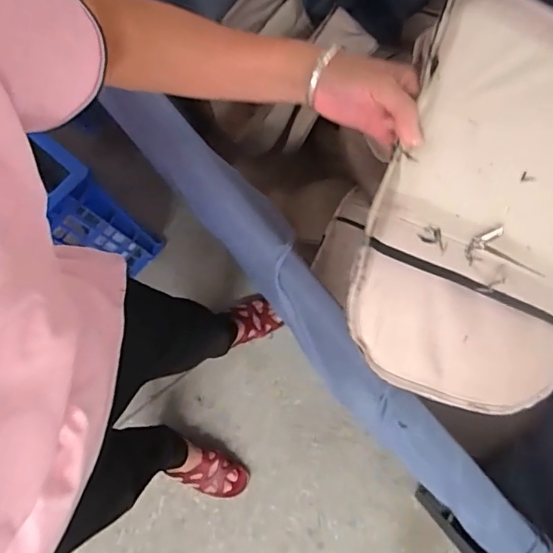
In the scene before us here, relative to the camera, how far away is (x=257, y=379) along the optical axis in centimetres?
126.6

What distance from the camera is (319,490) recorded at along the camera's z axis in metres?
1.20

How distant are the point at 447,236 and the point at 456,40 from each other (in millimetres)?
173

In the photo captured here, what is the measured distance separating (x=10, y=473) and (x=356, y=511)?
1.02 m

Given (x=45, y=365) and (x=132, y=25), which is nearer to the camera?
(x=45, y=365)

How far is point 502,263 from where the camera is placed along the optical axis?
0.45m

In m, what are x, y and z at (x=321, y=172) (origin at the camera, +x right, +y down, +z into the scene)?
(0.112, -0.250, 1.140)

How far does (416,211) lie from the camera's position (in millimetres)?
421

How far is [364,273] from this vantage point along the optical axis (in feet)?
1.44

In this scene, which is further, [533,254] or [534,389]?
[534,389]

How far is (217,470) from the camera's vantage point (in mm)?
1200

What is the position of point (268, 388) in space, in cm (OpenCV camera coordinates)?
(-1.0, 26.9, 126.1)

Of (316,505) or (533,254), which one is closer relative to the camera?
(533,254)

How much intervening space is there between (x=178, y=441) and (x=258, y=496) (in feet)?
0.76

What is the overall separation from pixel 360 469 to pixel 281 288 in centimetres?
74.4

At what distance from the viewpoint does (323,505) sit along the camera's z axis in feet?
3.91

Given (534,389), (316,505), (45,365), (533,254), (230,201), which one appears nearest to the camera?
(45,365)

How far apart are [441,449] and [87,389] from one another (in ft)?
1.18

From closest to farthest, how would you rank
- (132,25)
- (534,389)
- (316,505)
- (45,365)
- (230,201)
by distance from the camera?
1. (45,365)
2. (132,25)
3. (534,389)
4. (230,201)
5. (316,505)

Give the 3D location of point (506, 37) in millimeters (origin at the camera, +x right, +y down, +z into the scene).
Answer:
(210, -217, 413)

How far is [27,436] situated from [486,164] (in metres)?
0.40

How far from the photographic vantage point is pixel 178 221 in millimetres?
1367

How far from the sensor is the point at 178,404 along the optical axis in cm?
126.9
